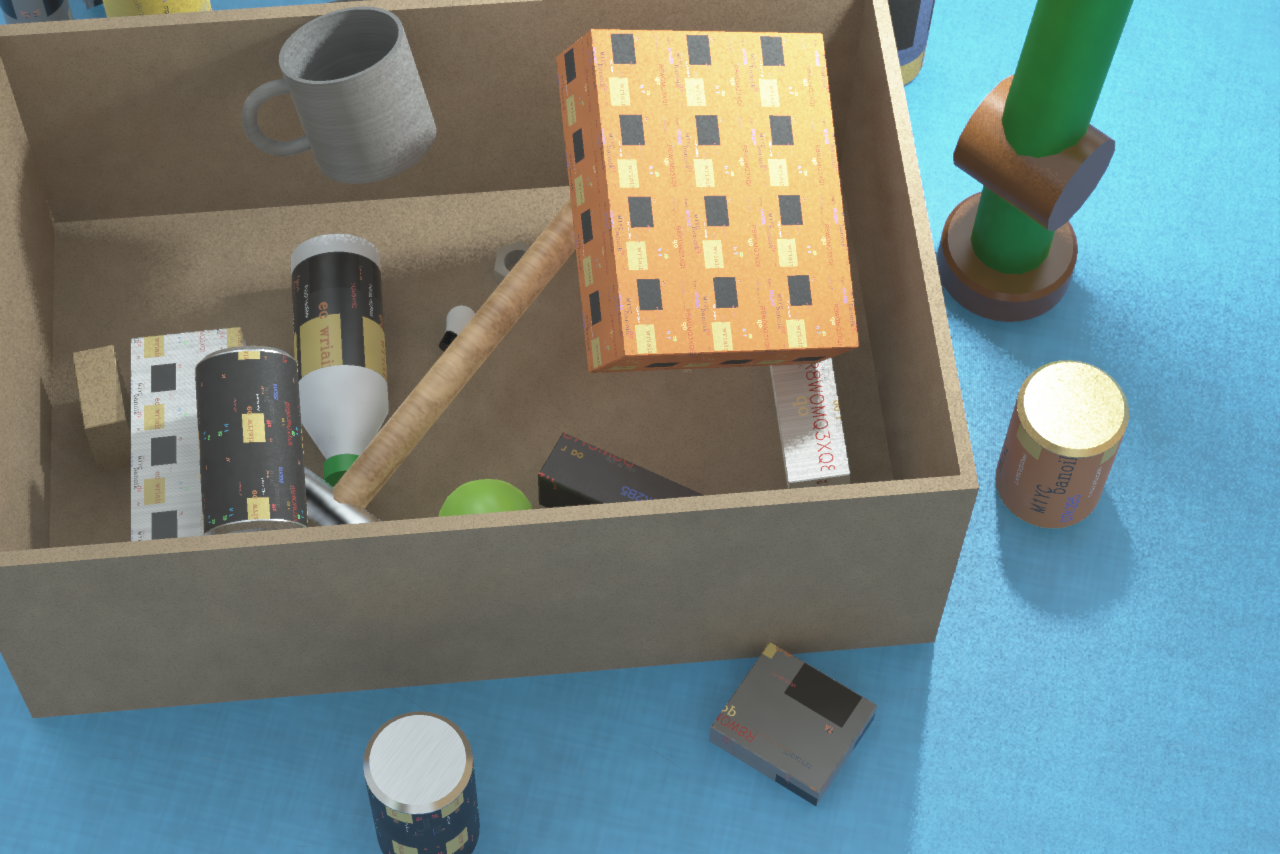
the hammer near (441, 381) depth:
1.7 m
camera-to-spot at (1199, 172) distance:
1.9 m
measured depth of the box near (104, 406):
1.7 m
